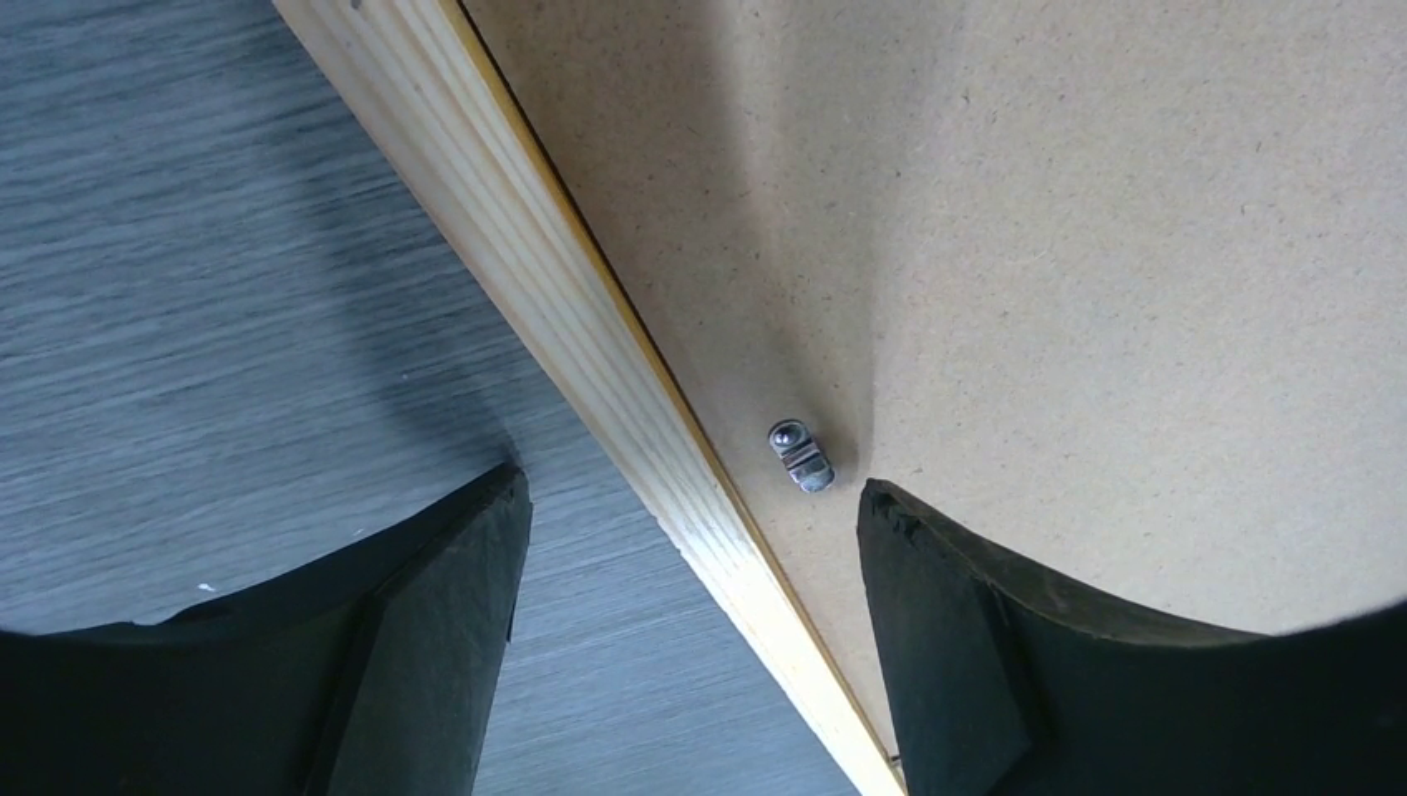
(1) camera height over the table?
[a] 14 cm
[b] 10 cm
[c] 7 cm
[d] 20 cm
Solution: b
